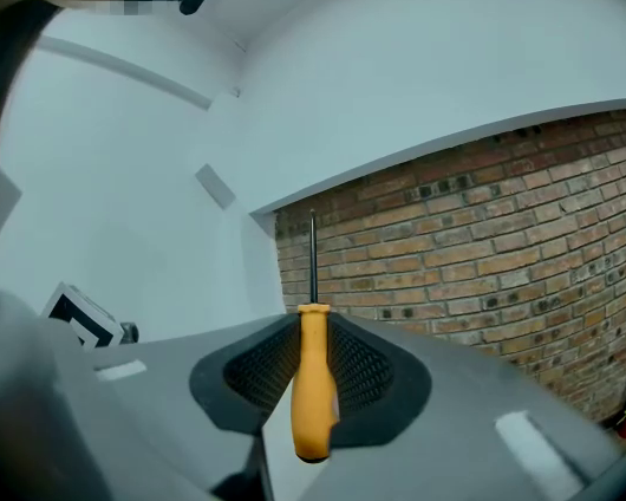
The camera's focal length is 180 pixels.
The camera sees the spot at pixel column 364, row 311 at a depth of 675 mm.
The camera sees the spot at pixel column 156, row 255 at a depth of 576 mm.
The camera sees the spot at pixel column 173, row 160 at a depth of 649 mm.
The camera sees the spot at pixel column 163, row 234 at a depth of 607 mm.
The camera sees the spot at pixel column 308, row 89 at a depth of 596 mm.
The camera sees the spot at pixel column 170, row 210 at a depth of 638 mm.
